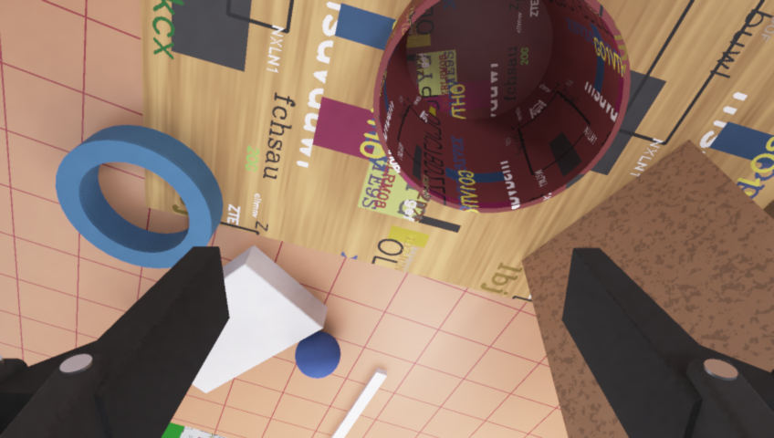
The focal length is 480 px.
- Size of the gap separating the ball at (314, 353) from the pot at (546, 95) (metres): 0.211 meters
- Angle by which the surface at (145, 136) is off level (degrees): 90 degrees
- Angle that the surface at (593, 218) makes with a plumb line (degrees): 0 degrees
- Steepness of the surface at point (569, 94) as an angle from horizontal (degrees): 82 degrees
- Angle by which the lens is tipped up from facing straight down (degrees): 35 degrees
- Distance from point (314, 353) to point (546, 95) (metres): 0.269 meters
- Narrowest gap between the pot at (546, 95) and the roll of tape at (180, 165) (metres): 0.149 meters
